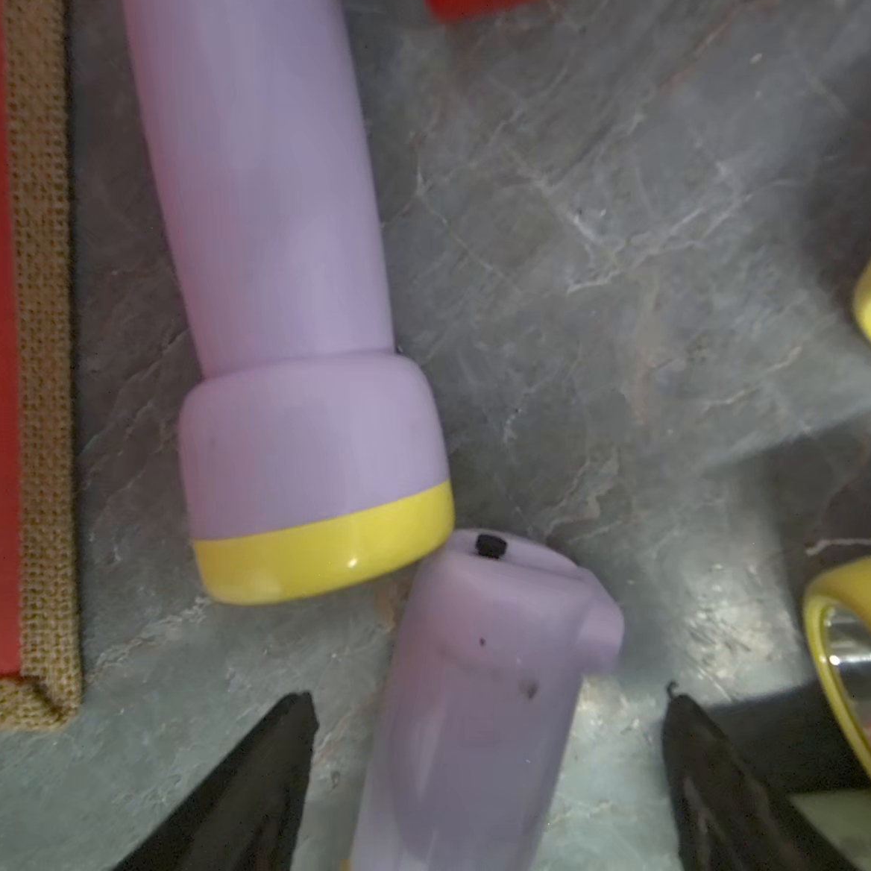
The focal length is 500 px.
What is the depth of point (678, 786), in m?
0.09
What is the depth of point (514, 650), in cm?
8.3
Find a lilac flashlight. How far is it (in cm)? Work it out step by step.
Location: (475, 711)
Edges: (385, 690), (568, 738)
Apparent size = sqrt((568 - 385)^2 + (738 - 690)^2) = 189 px
Physical size: about 3.5 cm
Depth = focal length * physical size / apparent size = 500 * 3.5 / 189 = 9.3 cm
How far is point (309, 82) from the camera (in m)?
0.08
